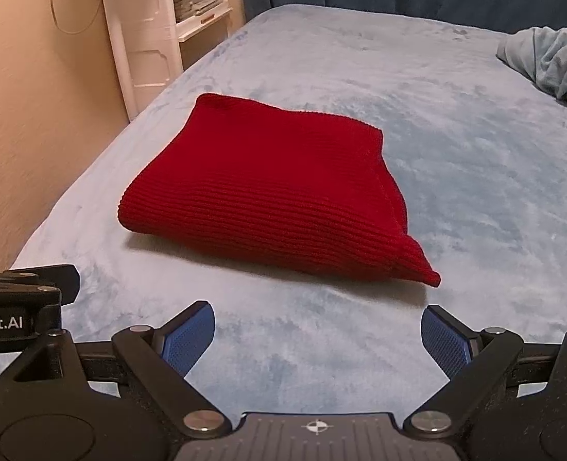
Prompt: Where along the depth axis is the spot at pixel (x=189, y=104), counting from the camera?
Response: 27.2 in

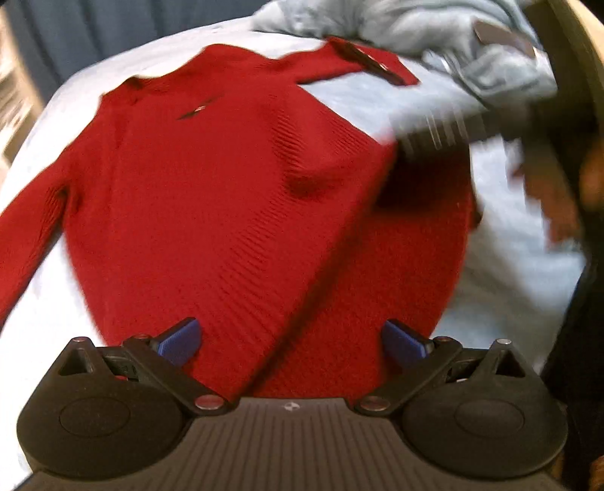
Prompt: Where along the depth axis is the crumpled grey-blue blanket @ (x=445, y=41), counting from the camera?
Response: 17.0 in

